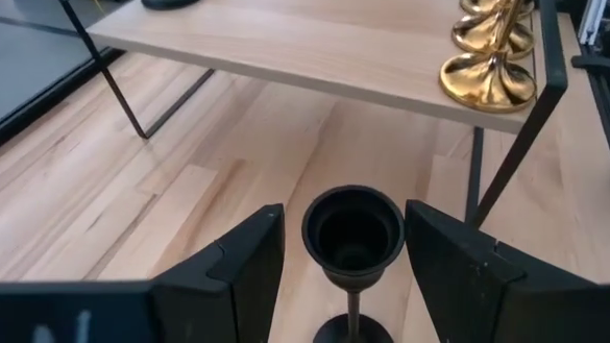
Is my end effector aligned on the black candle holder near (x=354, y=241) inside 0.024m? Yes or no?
yes

